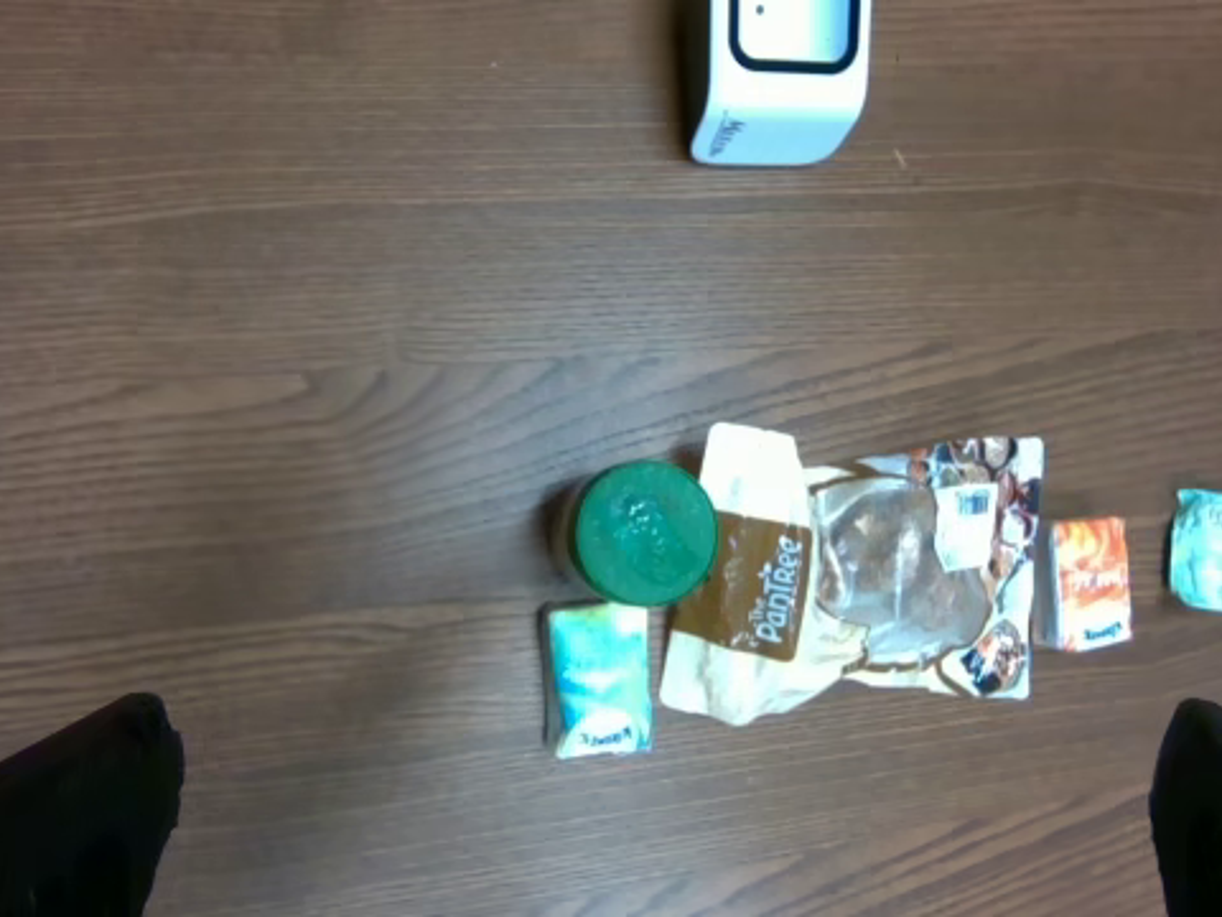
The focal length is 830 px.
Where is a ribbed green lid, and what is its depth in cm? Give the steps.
Location: (645, 518)
Edge pixels: (574, 533), (716, 533)
Apparent span = 716 - 574 = 142 px
Actual span ~ 6.5 cm
Distance = focal length * actual span / apparent span = 830 * 6.5 / 142 = 38.0 cm
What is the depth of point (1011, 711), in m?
0.498
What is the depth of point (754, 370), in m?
0.480
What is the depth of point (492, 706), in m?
0.430
